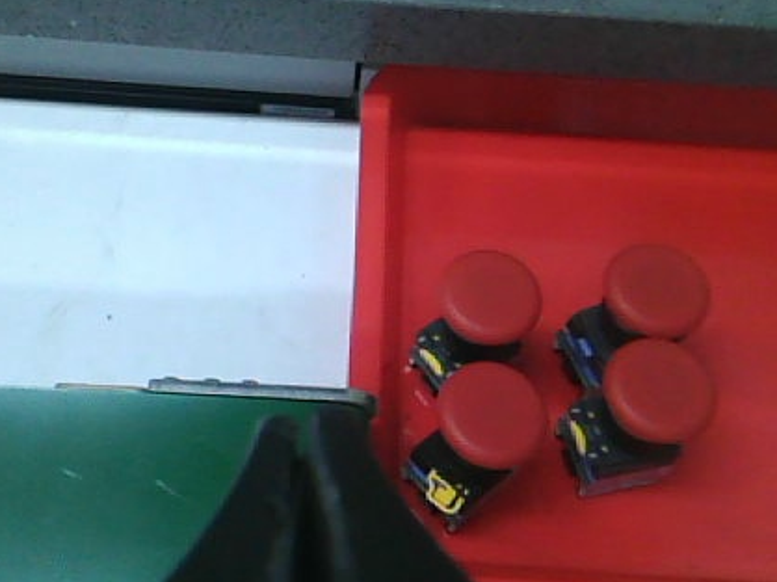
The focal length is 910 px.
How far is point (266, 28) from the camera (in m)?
0.40
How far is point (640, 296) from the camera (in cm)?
33.5
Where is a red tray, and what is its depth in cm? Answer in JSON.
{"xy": [770, 536], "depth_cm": 36.2}
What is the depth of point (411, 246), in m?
0.43
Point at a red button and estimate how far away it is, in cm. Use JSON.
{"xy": [493, 413], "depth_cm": 31.0}
